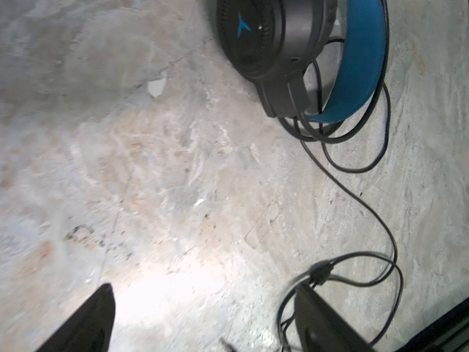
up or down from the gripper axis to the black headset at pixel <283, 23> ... Up.
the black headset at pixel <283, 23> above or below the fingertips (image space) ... Above.
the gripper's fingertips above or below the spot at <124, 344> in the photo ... Above.
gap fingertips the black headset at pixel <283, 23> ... 16.6 centimeters.
